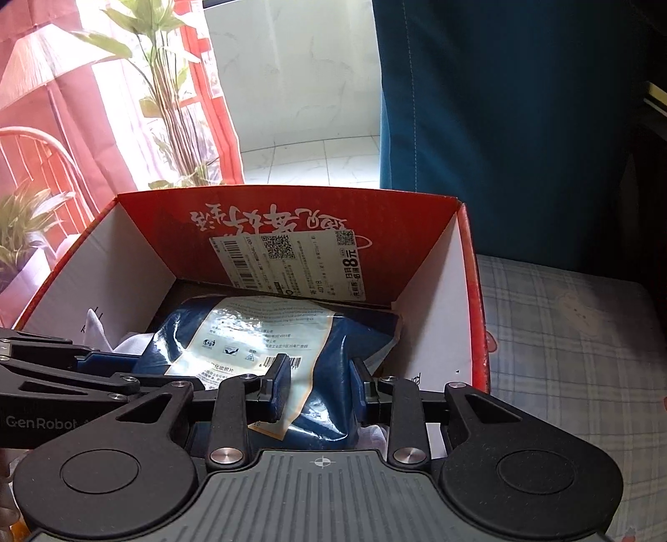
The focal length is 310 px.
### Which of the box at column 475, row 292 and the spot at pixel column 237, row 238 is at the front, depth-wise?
Of the two, the box at column 475, row 292 and the spot at pixel column 237, row 238, the one nearest the camera is the box at column 475, row 292.

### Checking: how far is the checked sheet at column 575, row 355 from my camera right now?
Seen from the camera, the checked sheet at column 575, row 355 lies at a depth of 22.5 centimetres.

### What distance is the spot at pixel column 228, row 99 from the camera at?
From where the picture was taken, the spot at pixel column 228, row 99 is about 158.9 centimetres away.

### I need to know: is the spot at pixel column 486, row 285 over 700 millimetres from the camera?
No.

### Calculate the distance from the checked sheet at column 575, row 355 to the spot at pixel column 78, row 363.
The vector from the checked sheet at column 575, row 355 to the spot at pixel column 78, row 363 has a length of 40.5 centimetres.

